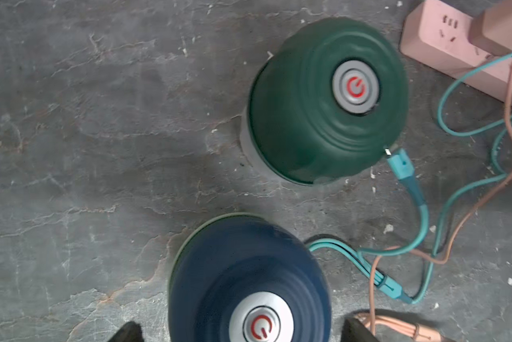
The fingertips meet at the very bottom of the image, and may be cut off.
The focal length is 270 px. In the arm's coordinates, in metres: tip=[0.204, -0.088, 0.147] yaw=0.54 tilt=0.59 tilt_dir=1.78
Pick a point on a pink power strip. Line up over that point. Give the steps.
Pink power strip: at (435, 31)
Going straight down, the gripper lands at: (229, 312)
Gap right in the picture ≈ 0.213 m
Gap up in the picture ≈ 0.200 m
Picture right, in the arm's axes = (cos(yaw), sin(yaw)) = (cos(0.54), sin(0.54)) = (0.858, 0.514)
Picture up, in the arm's axes = (-sin(yaw), cos(yaw)) = (-0.514, 0.858)
Move = gap right × picture right + gap up × picture up = 0.213 × (0.858, 0.514) + 0.200 × (-0.514, 0.858) = (0.080, 0.281) m
New position = tip + move = (0.204, -0.088) + (0.080, 0.281) = (0.284, 0.193) m
Length of the move = √(0.080² + 0.281²) = 0.292 m
Lined up already (within 0.02 m)? 0.292 ≥ 0.02, so no
